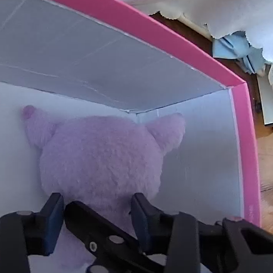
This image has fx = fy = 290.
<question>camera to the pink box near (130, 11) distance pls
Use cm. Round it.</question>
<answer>11 centimeters</answer>
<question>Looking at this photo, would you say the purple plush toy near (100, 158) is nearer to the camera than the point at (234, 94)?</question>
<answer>Yes</answer>
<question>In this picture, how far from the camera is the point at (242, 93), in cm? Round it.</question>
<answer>20 centimeters</answer>
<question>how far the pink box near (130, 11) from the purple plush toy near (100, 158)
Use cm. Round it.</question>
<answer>8 centimeters</answer>
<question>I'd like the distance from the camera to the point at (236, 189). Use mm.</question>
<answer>198 millimeters</answer>
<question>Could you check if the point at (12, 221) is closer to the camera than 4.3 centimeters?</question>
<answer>No</answer>
